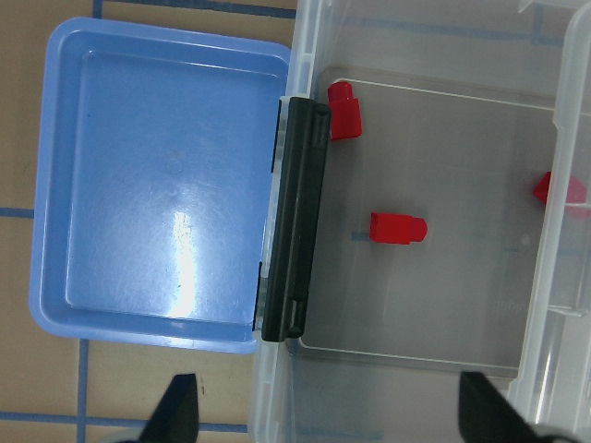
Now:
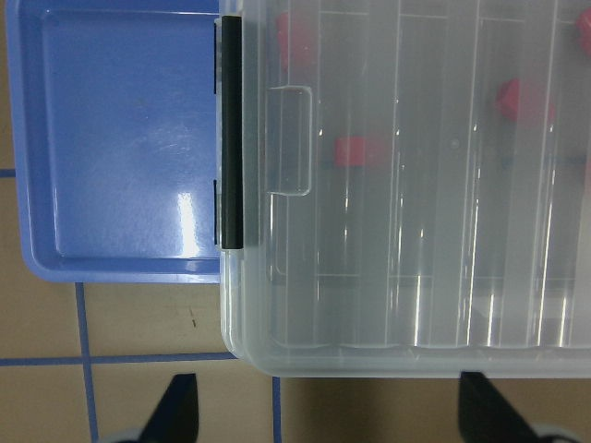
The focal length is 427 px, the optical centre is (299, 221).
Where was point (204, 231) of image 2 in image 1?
[225, 293]
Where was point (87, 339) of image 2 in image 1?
[85, 398]
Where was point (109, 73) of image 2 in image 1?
[146, 121]
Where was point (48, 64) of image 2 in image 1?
[83, 106]
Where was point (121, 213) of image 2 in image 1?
[139, 267]
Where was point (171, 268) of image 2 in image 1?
[185, 330]
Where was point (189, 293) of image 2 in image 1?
[202, 357]
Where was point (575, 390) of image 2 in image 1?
out of view
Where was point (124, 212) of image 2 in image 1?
[143, 266]
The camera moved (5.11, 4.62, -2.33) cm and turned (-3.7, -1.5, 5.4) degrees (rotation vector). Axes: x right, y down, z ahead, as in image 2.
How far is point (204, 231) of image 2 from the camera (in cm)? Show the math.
Match in image 1: (225, 293)
Lens distortion: small
Without the rotation = (225, 293) rotated by (3.7, 1.5, -5.4) degrees = (243, 271)
Disparity in y = 271 - 231 = 40 px
Pixels from centre = 271 - 221 = 50 px
Depth = (focal length * move down - pixels from centre * move ahead) / disparity = (427 * 4.62 - 50 * (-2.33)) / 40 = (1972.74 - (-116.5)) / 40 = 2089.24 / 40 = 52.2 cm
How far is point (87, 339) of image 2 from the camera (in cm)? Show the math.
Match in image 1: (85, 398)
Lens distortion: small
Without the rotation = (85, 398) rotated by (3.7, 1.5, -5.4) degrees = (120, 383)
Disparity in y = 383 - 339 = 44 px
Pixels from centre = 383 - 221 = 162 px
Depth = (focal length * move down - pixels from centre * move ahead) / disparity = (427 * 4.62 - 162 * (-2.33)) / 44 = (1972.74 - (-377.46)) / 44 = 2350.2 / 44 = 53.4 cm
